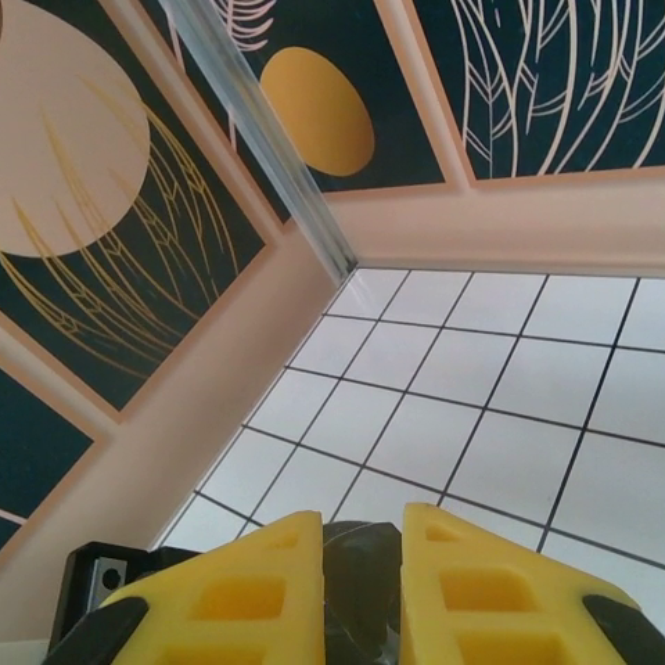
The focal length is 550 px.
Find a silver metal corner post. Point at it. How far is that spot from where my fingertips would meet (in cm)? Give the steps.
Where the fingertips would meet: at (362, 540), depth ≈ 9.3 cm
Silver metal corner post: at (219, 58), depth ≈ 68.7 cm
Ahead = object depth - fingertip depth = 68.7 - 9.3 = 59.4 cm
Right of the fingertips ≈ -16.7 cm
Down from the fingertips ≈ -38.8 cm
Total distance = √(ahead² + right² + down²) = √(59.4² + (-16.7)² + (-38.8)²) = 72.9 cm
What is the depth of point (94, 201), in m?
0.616
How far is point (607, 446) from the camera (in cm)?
47.5
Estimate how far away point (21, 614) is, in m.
0.593
